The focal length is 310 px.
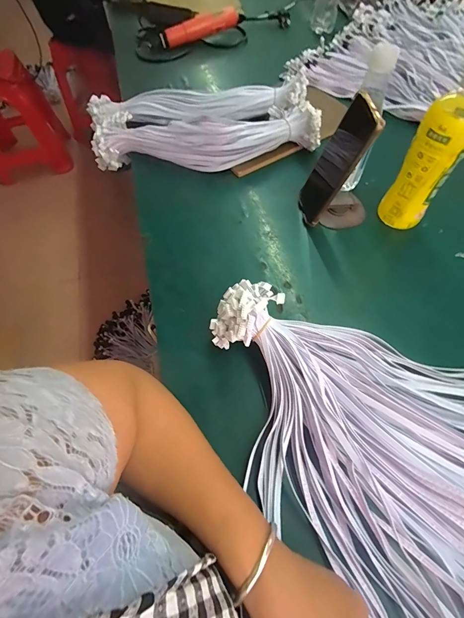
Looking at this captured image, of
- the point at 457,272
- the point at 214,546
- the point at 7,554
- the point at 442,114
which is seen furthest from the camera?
the point at 457,272

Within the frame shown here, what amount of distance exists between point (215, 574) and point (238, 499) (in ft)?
0.159

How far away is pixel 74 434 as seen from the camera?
0.183 m

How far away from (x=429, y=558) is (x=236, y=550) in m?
0.190

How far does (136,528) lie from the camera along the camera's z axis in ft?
0.603

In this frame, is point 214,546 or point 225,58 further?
point 225,58

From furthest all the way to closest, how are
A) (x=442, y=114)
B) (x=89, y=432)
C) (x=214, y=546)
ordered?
(x=442, y=114) > (x=214, y=546) > (x=89, y=432)

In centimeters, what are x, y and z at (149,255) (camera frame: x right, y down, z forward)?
(-12.5, -8.1, 47.5)

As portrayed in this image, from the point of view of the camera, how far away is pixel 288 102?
588 mm

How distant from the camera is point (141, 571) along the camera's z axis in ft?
0.567

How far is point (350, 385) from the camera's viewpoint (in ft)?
1.124

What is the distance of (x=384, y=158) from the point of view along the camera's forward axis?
0.561m

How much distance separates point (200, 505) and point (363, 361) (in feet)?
0.776

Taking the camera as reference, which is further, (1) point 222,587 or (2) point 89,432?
(1) point 222,587

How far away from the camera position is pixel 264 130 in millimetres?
538

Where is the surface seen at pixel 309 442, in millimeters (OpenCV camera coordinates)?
(81, 140, 331)

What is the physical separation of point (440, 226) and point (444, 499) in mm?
389

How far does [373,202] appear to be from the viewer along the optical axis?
0.514 m

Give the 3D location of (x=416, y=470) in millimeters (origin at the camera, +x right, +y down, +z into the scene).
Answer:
(183, 161, 312)

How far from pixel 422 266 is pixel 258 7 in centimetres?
115.3

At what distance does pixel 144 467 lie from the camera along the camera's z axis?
263 mm

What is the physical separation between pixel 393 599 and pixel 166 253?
0.463m

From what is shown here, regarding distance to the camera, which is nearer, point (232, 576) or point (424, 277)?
point (232, 576)
